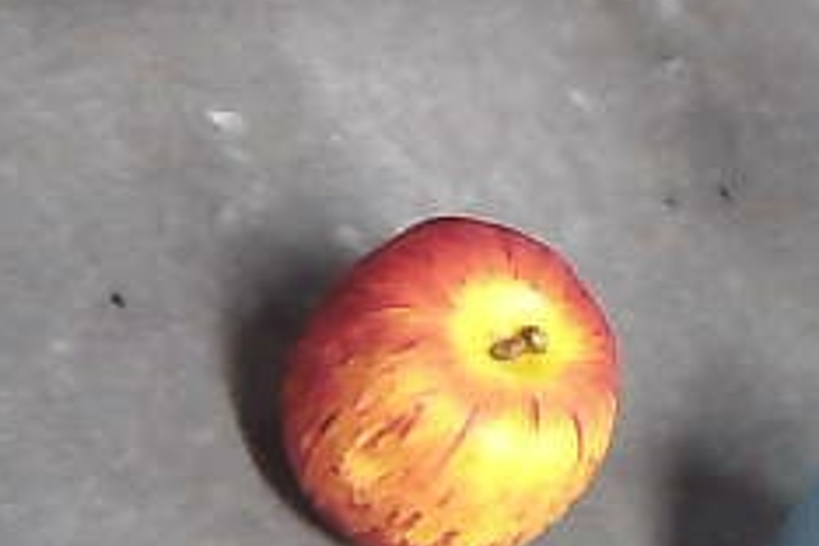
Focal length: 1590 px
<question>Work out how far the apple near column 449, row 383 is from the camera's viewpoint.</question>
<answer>33.2 centimetres.</answer>
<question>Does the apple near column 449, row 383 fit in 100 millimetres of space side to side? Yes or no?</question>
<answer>Yes.</answer>
